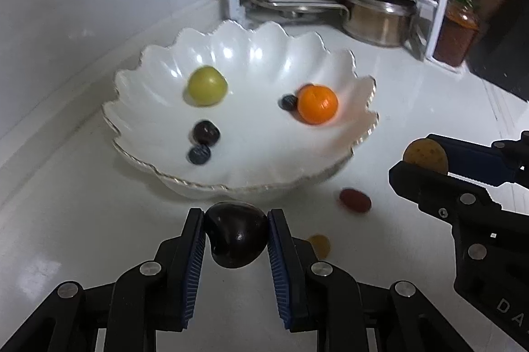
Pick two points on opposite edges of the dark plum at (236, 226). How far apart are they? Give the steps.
True span ≈ 2.8 cm
Edge pixels: (235, 202), (238, 268)
Span in the image = √((238 − 235)² + (268 − 202)²) = 66 px
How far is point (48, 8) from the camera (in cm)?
24.9
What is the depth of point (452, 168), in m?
0.115
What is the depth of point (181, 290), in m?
0.071
